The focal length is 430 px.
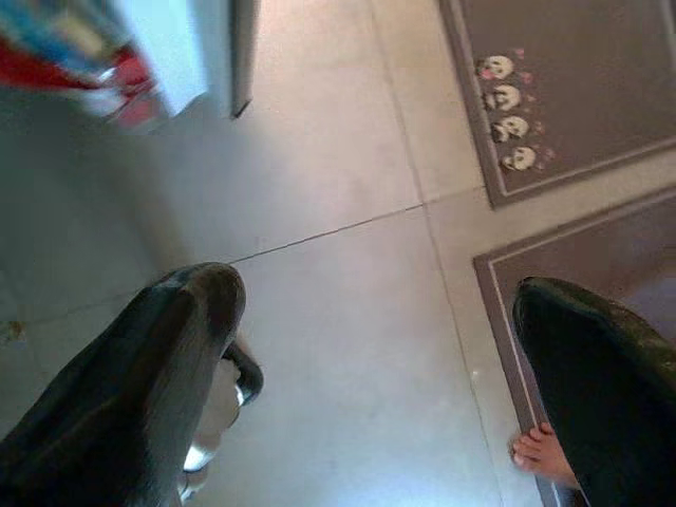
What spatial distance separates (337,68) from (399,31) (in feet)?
0.412

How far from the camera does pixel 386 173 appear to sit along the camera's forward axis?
685mm

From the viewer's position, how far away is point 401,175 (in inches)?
27.20

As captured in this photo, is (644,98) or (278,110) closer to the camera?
(278,110)

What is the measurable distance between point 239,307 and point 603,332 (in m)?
0.077

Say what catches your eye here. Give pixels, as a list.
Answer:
- brown mat [549,86]

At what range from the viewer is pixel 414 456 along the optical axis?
69.6 cm

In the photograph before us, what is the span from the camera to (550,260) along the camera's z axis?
2.448 feet

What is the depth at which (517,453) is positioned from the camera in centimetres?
74.6

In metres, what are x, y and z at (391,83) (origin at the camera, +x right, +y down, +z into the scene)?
(0.085, -0.265, 0.688)

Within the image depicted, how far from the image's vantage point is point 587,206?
76.8cm

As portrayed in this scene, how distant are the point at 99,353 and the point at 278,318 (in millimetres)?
594

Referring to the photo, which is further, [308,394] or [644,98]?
[644,98]

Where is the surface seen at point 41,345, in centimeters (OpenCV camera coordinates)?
(-40.8, 13.4, 58.6)

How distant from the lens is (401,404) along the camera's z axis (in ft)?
2.261

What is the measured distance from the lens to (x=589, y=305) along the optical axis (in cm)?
7.6

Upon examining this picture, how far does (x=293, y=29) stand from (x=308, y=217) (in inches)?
11.31
